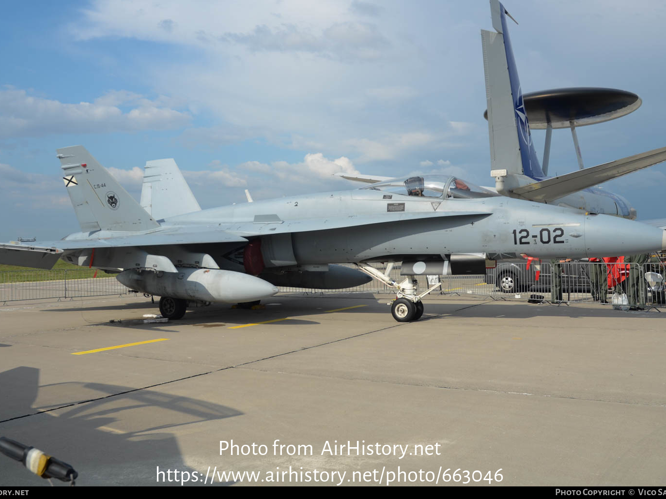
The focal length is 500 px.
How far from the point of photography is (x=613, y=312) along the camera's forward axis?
34.3 ft

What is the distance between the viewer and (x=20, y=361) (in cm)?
631

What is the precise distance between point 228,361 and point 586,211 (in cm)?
606

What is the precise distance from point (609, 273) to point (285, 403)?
1169 cm

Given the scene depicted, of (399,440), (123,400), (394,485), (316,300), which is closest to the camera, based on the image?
(394,485)

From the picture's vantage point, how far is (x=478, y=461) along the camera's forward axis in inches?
119

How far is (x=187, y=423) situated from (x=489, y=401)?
2.49 m

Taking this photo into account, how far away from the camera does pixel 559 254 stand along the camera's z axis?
26.4 ft

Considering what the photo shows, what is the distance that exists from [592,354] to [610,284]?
8.27m

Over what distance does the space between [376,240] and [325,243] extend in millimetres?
1036

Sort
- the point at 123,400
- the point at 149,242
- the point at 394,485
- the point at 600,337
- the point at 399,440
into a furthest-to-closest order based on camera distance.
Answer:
the point at 149,242 → the point at 600,337 → the point at 123,400 → the point at 399,440 → the point at 394,485

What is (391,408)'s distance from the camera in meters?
4.16

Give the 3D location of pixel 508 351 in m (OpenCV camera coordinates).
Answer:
(2.27, 1.31, 6.52)

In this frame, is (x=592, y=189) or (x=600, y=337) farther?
(x=592, y=189)

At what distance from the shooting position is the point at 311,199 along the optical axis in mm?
10216

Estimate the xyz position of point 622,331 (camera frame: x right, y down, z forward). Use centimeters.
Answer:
(452, 129, 790)

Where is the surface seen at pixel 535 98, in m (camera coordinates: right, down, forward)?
(14.08, -10.55, 35.16)

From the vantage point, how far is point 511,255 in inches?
334

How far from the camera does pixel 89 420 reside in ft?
12.9

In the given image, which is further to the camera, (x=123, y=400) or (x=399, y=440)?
(x=123, y=400)

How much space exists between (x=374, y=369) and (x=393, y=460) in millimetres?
2575

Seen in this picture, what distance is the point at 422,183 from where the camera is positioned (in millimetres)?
9152
